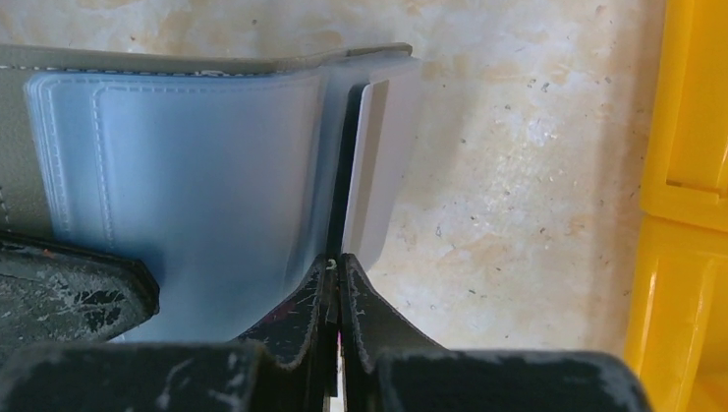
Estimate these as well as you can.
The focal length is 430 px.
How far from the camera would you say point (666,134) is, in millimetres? 176 mm or so.
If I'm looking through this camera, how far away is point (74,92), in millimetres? Close to 74 mm.
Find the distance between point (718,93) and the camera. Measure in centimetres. The depth is 16.2 cm.
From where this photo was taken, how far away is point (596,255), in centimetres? About 22.9 cm.
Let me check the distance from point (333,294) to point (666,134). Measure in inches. My estimate is 6.2 in.
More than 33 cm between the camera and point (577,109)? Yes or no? no
